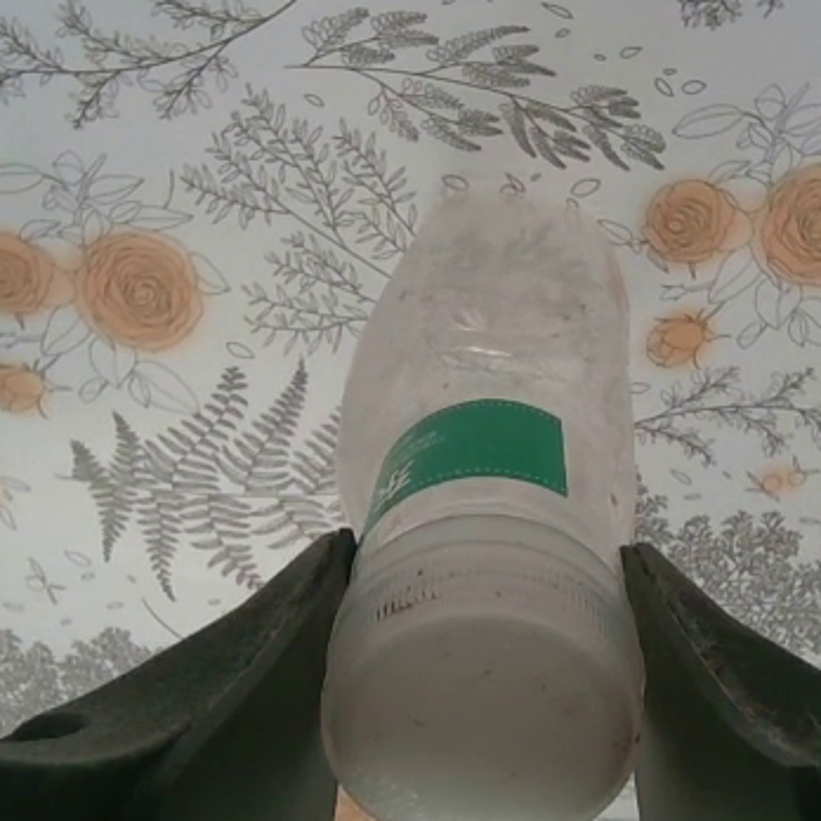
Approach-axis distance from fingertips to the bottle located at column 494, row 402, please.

Still 2.0 centimetres.

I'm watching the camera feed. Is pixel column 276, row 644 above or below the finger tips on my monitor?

In the picture, pixel column 276, row 644 is below the finger tips.

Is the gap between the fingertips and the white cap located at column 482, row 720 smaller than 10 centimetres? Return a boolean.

True

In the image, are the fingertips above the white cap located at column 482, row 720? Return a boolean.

True.

